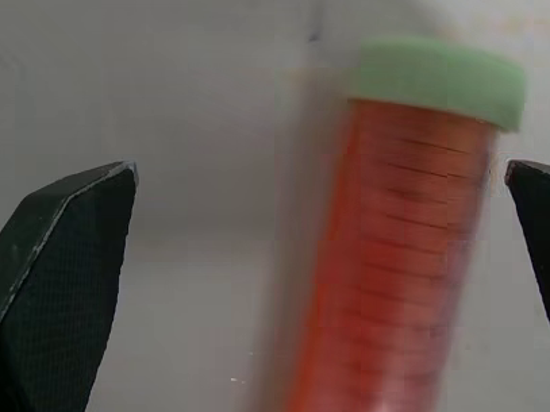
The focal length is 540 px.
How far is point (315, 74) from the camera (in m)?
0.12
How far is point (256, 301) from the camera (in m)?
0.11
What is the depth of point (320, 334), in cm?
10.9
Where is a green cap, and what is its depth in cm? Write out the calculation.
Location: (423, 72)
Opposite edges: (359, 60), (524, 96)
Apparent span = sqrt((524 - 359)**2 + (96 - 60)**2) = 169 px
Real span ~ 3.5 cm
Depth = focal length * real span / apparent span = 540 * 3.5 / 169 = 11.2 cm
